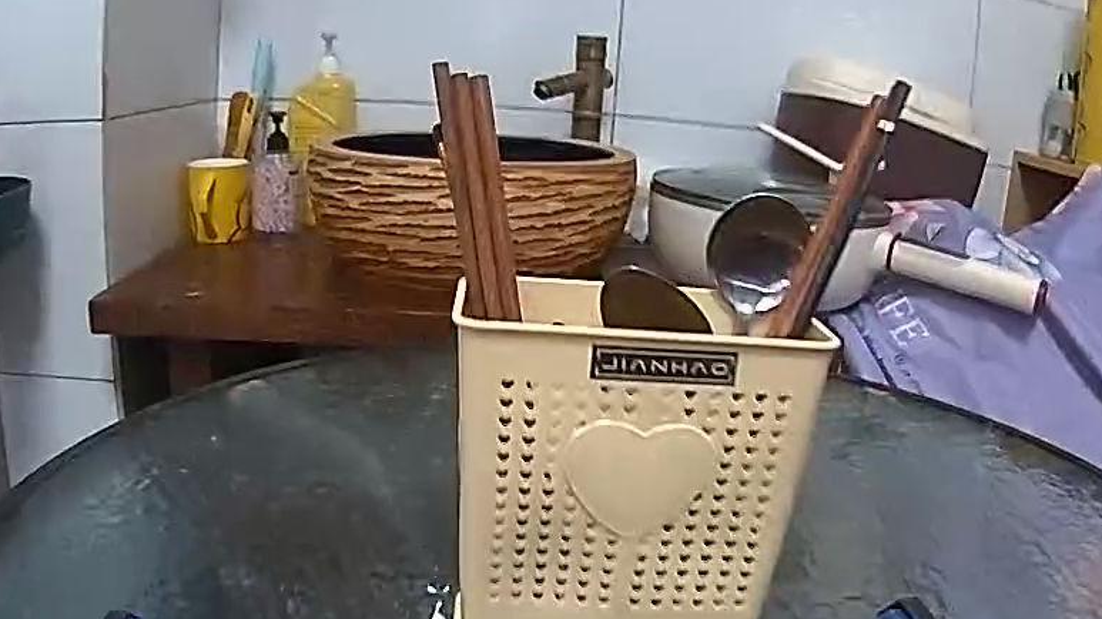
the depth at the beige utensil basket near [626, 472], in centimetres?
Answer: 32.3
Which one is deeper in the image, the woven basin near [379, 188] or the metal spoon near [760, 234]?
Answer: woven basin
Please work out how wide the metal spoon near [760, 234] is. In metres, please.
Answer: 0.038
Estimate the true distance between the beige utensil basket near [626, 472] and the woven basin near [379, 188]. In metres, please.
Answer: 0.614
